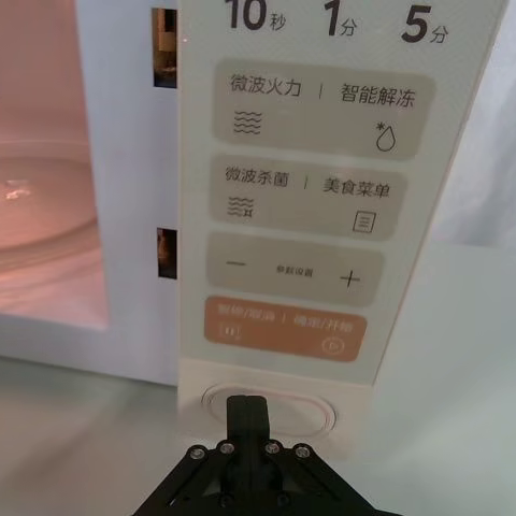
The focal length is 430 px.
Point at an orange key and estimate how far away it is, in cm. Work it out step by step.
Position in the image: (285, 330)
Edges: (205, 318), (363, 340)
Size in pixels = √((363 - 205)² + (340 - 318)²) = 160 px
Actual size ≈ 5.8 cm
Depth = focal length × actual size / size in pixels = 430 × 5.8 / 160 = 15.6 cm
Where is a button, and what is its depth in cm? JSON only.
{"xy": [295, 415], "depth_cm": 18.0}
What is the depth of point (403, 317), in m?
0.307
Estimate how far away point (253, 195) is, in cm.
13.1
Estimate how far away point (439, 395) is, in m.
0.249
